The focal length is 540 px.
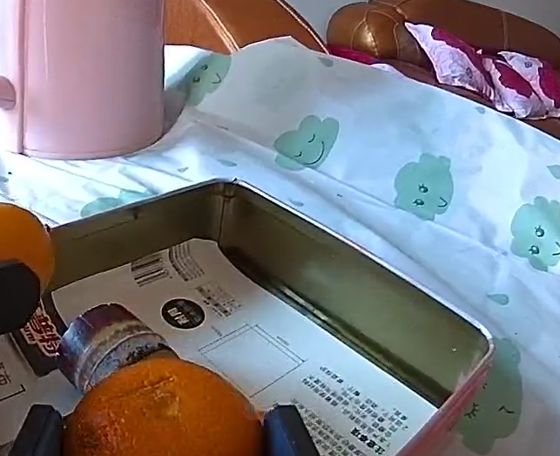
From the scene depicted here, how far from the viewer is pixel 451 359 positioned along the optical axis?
7.84 inches

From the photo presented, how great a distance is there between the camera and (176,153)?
14.55 inches

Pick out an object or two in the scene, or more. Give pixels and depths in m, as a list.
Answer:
- tin tray (458, 330): 0.193 m

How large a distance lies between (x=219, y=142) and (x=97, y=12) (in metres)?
0.128

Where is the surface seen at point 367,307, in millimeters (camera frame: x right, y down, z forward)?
(38, 33, 226)

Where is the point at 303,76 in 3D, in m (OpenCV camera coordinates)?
(0.023, -0.126, 0.437)

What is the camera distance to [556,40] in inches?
124.22

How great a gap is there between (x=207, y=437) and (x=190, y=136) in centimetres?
31.2

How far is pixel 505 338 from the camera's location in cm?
25.7

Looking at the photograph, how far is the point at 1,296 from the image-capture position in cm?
11.5

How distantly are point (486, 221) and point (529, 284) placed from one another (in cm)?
6.6

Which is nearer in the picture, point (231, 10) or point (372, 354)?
point (372, 354)

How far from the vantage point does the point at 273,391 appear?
203 millimetres

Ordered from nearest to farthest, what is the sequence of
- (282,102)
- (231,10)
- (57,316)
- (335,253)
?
1. (57,316)
2. (335,253)
3. (282,102)
4. (231,10)

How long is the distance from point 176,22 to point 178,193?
124.8 centimetres

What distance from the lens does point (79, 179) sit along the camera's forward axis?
0.323m

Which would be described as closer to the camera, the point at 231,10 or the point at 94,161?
the point at 94,161

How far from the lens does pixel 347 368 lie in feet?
0.722
